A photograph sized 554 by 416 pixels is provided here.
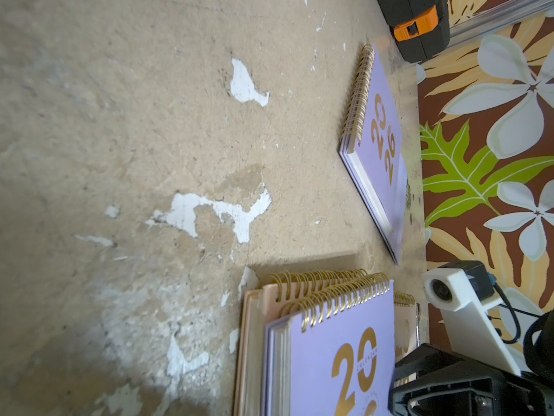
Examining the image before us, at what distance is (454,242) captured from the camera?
0.55 meters

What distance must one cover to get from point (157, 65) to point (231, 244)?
75 millimetres

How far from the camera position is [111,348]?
0.07m

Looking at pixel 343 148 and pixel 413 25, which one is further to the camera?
pixel 413 25

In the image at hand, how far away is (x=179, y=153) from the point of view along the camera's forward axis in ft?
0.30

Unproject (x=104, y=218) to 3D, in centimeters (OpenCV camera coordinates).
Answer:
(-5.5, 0.3, 7.0)

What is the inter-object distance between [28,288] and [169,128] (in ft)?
0.21

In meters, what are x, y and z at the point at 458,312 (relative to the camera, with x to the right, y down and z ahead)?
(0.168, 0.091, 0.236)

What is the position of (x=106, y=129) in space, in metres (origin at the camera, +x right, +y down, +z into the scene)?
(-0.055, -0.024, 0.071)

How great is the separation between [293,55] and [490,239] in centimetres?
56.5

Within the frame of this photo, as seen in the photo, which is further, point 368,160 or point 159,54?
point 368,160

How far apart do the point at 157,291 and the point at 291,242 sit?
3.36 inches

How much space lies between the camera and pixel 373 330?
0.574 feet

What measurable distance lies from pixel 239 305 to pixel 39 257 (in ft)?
0.25

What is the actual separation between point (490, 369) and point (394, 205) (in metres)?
0.16

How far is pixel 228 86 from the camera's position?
11.4cm

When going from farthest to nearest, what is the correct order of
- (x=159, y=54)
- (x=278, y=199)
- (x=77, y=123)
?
(x=278, y=199) > (x=159, y=54) > (x=77, y=123)

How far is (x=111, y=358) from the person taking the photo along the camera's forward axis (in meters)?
0.07

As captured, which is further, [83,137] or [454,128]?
[454,128]

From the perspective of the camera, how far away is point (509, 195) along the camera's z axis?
49.9 centimetres

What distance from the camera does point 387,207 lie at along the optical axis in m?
0.27

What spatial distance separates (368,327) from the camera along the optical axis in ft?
0.55

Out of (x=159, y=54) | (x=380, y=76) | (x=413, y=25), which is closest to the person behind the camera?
(x=159, y=54)
